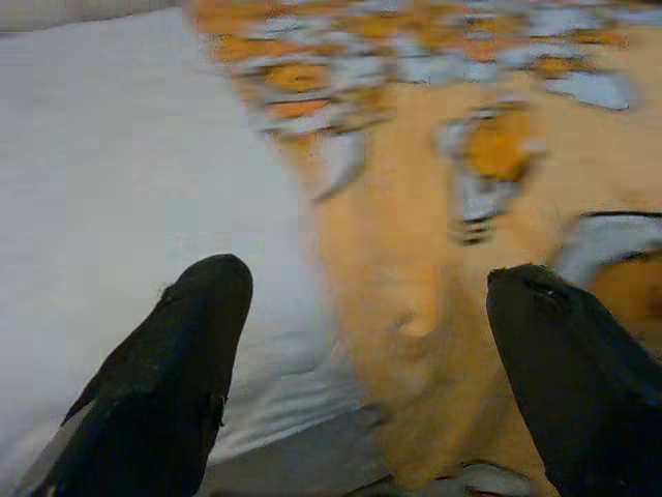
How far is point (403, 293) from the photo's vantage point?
0.365 m

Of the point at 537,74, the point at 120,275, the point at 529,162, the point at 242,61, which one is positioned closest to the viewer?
the point at 120,275

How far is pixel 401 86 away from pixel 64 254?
1.524ft

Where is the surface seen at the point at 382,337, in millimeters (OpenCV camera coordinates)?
(41, 73, 363)

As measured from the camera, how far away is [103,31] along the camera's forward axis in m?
0.910

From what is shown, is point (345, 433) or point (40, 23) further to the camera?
point (40, 23)

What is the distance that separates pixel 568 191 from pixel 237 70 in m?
0.534

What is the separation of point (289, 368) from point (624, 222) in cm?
35.2

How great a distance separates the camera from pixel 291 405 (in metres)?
0.379

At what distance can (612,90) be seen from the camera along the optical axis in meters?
0.570

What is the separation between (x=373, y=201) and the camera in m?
0.414

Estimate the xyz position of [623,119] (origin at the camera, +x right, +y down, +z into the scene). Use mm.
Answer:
(354, -161, 519)

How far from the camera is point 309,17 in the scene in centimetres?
88.8

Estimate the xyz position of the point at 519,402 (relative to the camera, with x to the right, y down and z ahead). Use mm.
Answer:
(38, 31, 86)

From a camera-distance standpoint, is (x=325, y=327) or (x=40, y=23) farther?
(x=40, y=23)

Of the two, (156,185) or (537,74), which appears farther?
(537,74)

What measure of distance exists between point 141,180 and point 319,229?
9.31 inches

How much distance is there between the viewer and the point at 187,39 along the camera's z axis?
2.780ft

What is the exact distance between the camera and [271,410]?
37.3cm

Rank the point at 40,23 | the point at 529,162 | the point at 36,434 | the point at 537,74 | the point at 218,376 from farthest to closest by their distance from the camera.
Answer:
1. the point at 40,23
2. the point at 537,74
3. the point at 529,162
4. the point at 36,434
5. the point at 218,376

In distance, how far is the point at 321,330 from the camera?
38.0 centimetres

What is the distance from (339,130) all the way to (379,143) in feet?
0.178

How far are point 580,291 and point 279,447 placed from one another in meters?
0.390
